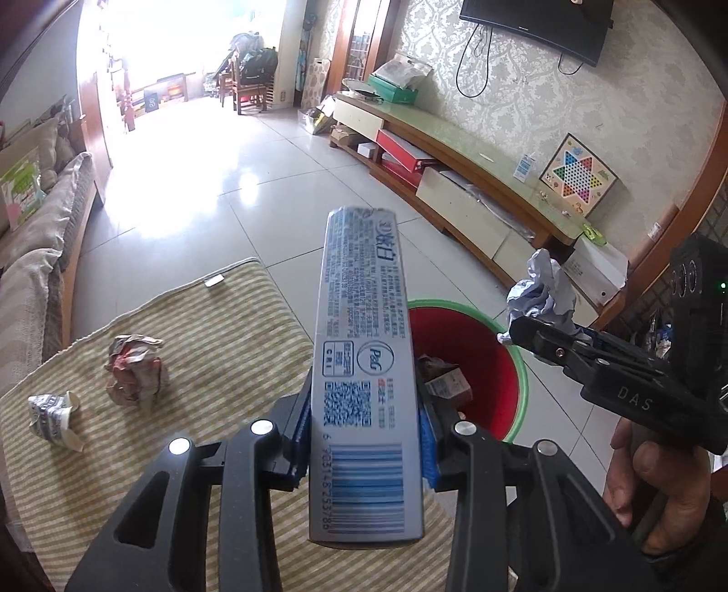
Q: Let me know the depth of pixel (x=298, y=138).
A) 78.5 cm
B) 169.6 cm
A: B
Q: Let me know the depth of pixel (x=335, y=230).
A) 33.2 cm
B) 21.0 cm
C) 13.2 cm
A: C
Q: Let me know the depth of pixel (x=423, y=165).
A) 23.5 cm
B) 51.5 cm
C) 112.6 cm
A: C
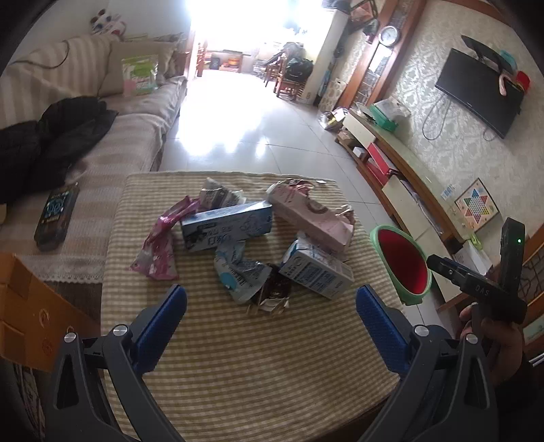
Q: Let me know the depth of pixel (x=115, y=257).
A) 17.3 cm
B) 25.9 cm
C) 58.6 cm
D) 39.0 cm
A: B
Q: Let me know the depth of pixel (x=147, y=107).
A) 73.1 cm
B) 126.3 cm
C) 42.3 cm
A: A
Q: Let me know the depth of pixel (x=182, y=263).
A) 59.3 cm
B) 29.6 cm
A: B
